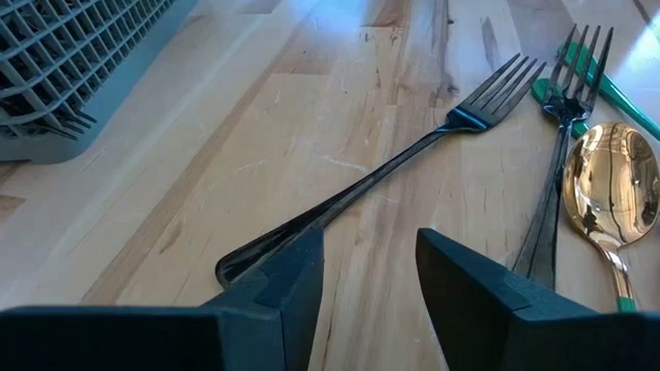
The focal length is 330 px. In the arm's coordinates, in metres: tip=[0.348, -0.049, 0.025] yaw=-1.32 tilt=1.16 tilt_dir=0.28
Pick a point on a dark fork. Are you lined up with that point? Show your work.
Dark fork: pixel (406, 155)
Spot straight below the gripper: (363, 289)
Error right in the image ≈ 0.027 m
Error up in the image ≈ 0.070 m
Image right, in the arm's axes = (cos(yaw), sin(yaw)) = (cos(-1.32), sin(-1.32)) = (0.248, -0.969)
Image up, in the arm's axes = (-sin(yaw), cos(yaw)) = (0.969, 0.248)
Move = error right * image right + error up * image up = 0.027 * (0.248, -0.969) + 0.070 * (0.969, 0.248) = (0.075, -0.009) m
Target = tip + move = (0.348, -0.049) + (0.075, -0.009) = (0.423, -0.058) m
Length of the move = sqrt(0.075^2 + (-0.009)^2) = 0.076 m
Lined up (within 0.02 m)? 0.076 >= 0.02, so no
